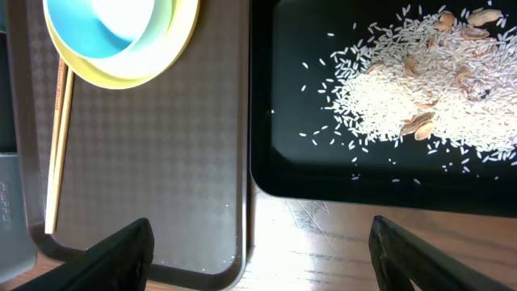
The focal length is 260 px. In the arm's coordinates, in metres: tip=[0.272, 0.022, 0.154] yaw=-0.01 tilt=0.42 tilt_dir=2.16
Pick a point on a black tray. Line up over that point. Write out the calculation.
Black tray: pixel (300, 170)
Going straight down, the gripper lands at: (298, 166)
Gap right in the picture: about 0.002 m
Gap up in the picture: about -0.004 m
Picture right, in the arm's axes = (cos(yaw), sin(yaw)) = (cos(-0.01), sin(-0.01)) = (1.000, -0.010)
Picture up, in the arm's axes = (-sin(yaw), cos(yaw)) = (0.010, 1.000)
Move = gap right * picture right + gap up * picture up = 0.002 * (1.000, -0.010) + (-0.004) * (0.010, 1.000) = (0.002, -0.004) m
Goal = tip + move = (0.272, 0.022) + (0.002, -0.004) = (0.274, 0.018) m
Distance to move = sqrt(0.002^2 + (-0.004)^2) = 0.004 m
Lined up to begin with (within 0.02 m)? 0.004 < 0.02, so yes
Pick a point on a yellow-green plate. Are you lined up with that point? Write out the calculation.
Yellow-green plate: pixel (123, 82)
Going straight down, the gripper lands at: (298, 166)
Gap right in the picture: about -0.188 m
Gap up in the picture: about 0.085 m
Picture right, in the arm's axes = (cos(yaw), sin(yaw)) = (cos(-0.01), sin(-0.01)) = (1.000, -0.010)
Picture up, in the arm's axes = (-sin(yaw), cos(yaw)) = (0.010, 1.000)
Move = gap right * picture right + gap up * picture up = -0.188 * (1.000, -0.010) + 0.085 * (0.010, 1.000) = (-0.187, 0.087) m
Goal = tip + move = (0.272, 0.022) + (-0.187, 0.087) = (0.085, 0.109) m
Distance to move = sqrt((-0.187)^2 + 0.087^2) = 0.206 m
Lined up (within 0.02 m)? 0.206 >= 0.02, so no
